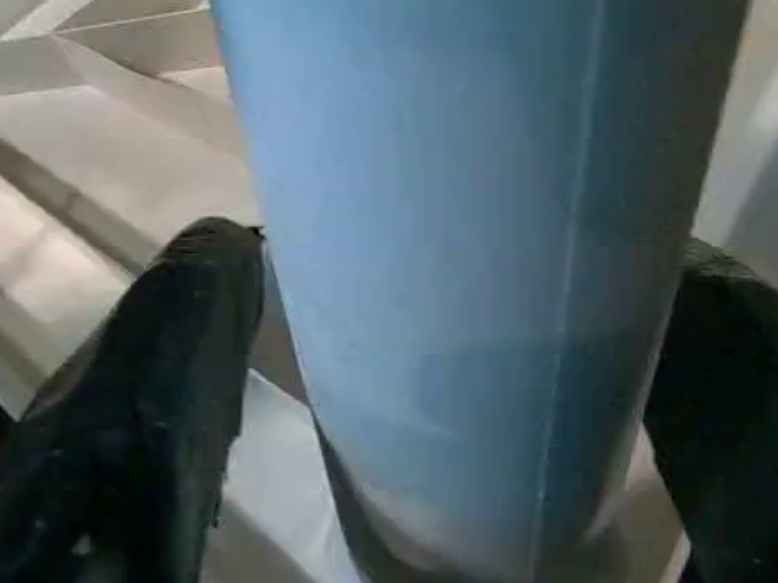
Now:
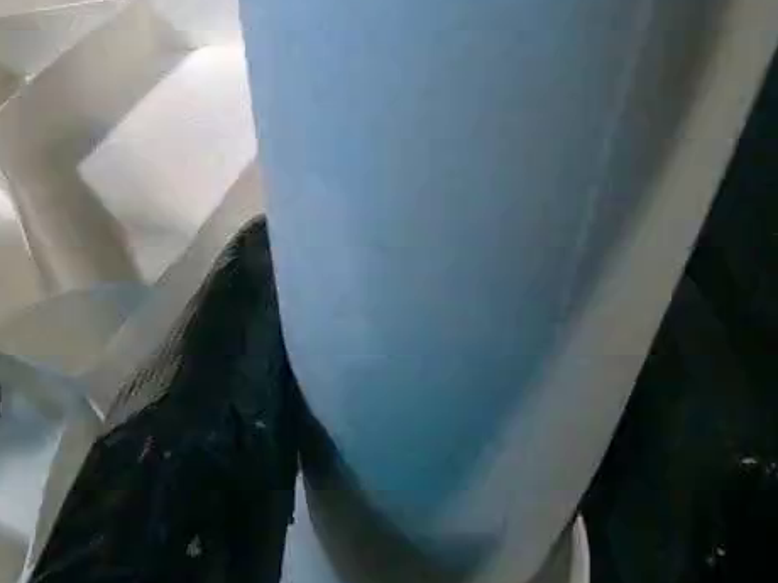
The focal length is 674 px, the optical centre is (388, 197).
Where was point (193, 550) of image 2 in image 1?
on the gripper
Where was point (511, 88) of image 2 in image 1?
out of view
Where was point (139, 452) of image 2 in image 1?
on the gripper
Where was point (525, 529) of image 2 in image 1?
out of view
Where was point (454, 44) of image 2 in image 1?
out of view
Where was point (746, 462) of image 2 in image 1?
on the gripper
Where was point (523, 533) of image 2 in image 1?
out of view
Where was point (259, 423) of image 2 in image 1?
on the gripper
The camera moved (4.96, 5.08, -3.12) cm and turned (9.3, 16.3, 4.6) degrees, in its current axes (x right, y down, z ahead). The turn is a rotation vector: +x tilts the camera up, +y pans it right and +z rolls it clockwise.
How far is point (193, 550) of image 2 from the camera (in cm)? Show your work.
Same point in image 1: it moves with the camera, so can't triangulate
Depth by eye ≈ 5.9 cm
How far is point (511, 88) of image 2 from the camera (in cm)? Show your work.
Same point in image 1: out of view, so can't triangulate
Depth by eye ≈ 4.6 cm
